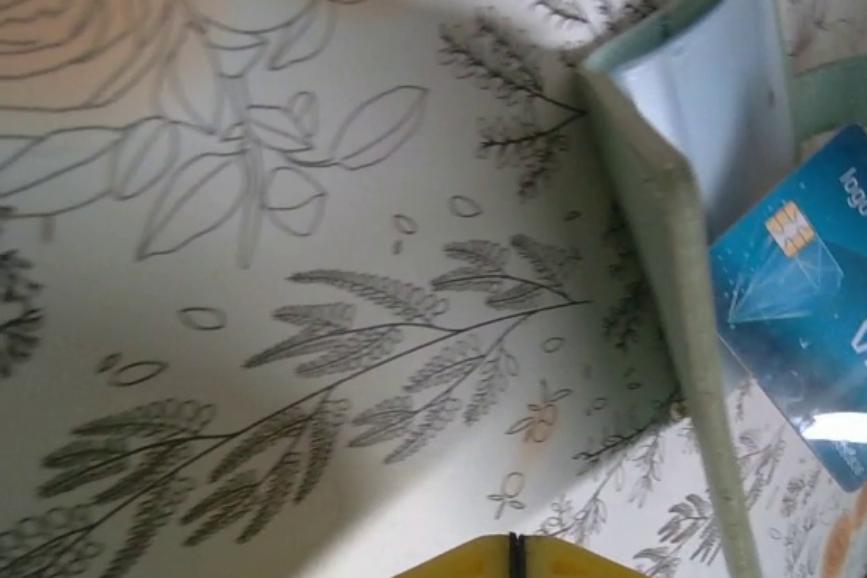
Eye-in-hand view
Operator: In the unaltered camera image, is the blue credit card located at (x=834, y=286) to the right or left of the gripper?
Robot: Right
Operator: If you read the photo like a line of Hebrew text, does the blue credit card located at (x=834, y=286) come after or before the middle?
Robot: Before
